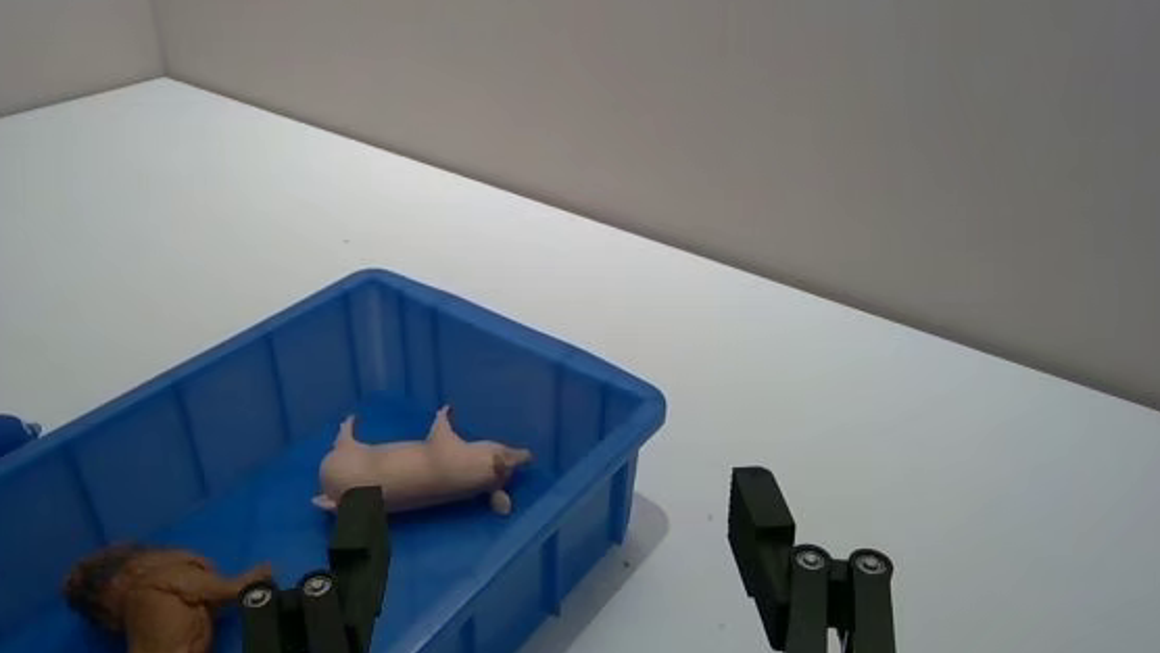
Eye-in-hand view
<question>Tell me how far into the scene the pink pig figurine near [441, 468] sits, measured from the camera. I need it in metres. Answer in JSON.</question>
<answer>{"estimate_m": 0.361}</answer>
